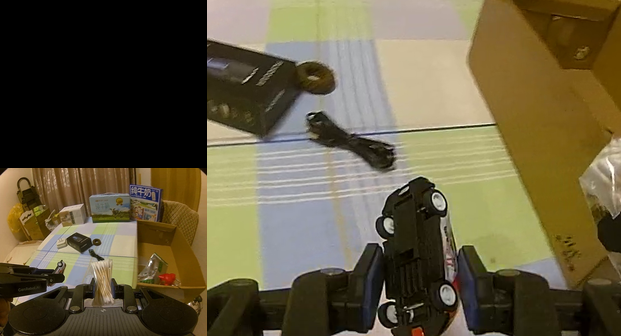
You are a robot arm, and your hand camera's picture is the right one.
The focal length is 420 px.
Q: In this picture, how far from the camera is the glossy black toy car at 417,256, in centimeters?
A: 14.6 centimeters
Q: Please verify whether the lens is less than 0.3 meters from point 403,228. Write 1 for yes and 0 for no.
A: 1
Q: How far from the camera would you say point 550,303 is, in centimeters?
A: 8.6 centimeters
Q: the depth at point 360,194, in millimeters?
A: 373 millimeters
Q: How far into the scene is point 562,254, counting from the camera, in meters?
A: 0.343 meters
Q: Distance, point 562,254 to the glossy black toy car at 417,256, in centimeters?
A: 24.0 centimeters
